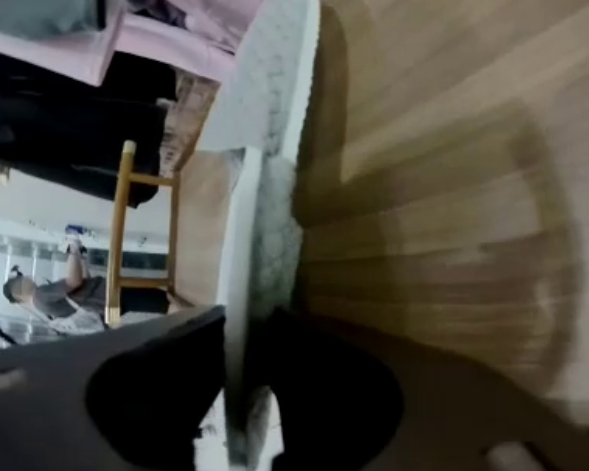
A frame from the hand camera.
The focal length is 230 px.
(1) Determine whether the point at <81, 212> is positioned farther from the camera than the point at <403, 58>.
Solution: Yes
(2) What is the Euclidean distance between the point at <81, 212> and the point at <137, 230>? Tell me briefly.
Solution: Roughly 44.2 centimeters.
(3) Need to know the nearer one: the point at <137, 230> or the point at <205, 64>. Answer in a sentence.
Solution: The nearer one is the point at <205, 64>.
(4) Is the point at <56, 218> in excess of 70 centimeters from the lens?
Solution: Yes
(5) If I drew a straight line from the point at <420, 34> to the point at <300, 95>, how long would it be? Tell me briefly.
Solution: Somewhere around 6.3 centimeters.
(6) Tell me how far into the scene the point at <420, 34> sits, measured from the camera. Tell me briefly.
Solution: 7.8 centimeters.
(7) what is distance of the point at <300, 95> to the camera
Tell me briefly.
Solution: 9.3 centimeters, roughly.
(8) Quick check: how far is the point at <403, 58> from the point at <205, 64>? Tell me briefly.
Solution: About 39.7 centimeters.
